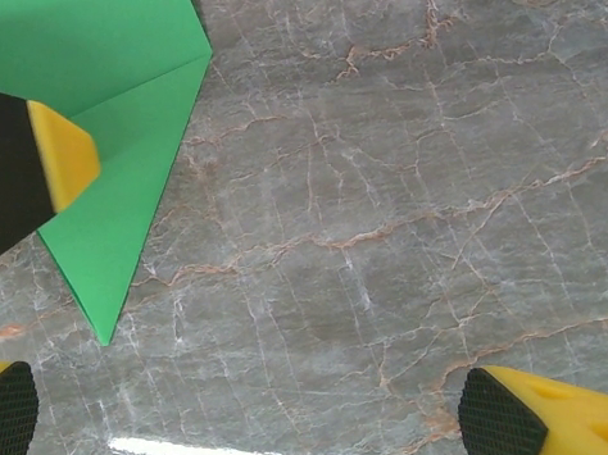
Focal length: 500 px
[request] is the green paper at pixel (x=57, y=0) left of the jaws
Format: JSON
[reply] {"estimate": true}
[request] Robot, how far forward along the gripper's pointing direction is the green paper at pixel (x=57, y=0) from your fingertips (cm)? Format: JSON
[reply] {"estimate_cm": 15}
